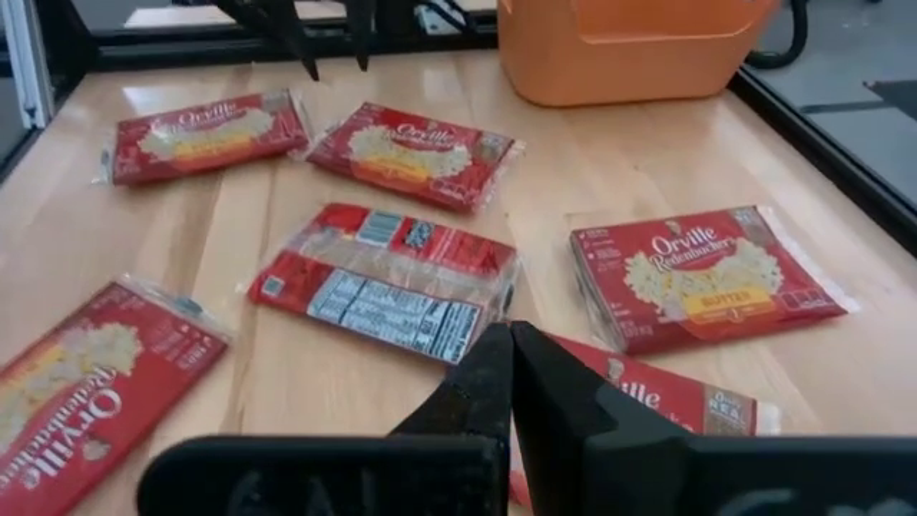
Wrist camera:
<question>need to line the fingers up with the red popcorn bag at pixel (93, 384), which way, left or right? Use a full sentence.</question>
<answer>Relative to the end effector, the red popcorn bag at pixel (93, 384) falls on the left.</answer>
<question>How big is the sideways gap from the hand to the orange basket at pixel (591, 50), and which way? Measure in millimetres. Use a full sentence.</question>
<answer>The side offset from the fingertips to the orange basket at pixel (591, 50) works out to 107 mm to the right.</answer>
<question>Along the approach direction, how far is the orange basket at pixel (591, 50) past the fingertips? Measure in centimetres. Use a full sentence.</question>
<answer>Measured along the approach axis, the fingertips are short of the orange basket at pixel (591, 50) by 36.7 cm.</answer>
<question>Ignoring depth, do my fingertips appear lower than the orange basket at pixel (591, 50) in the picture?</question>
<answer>Yes.</answer>
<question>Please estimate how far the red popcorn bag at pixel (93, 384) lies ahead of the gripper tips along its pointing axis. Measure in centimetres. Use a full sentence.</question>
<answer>Along the tool axis, the red popcorn bag at pixel (93, 384) sits beyond the tool tip by 11.7 cm.</answer>
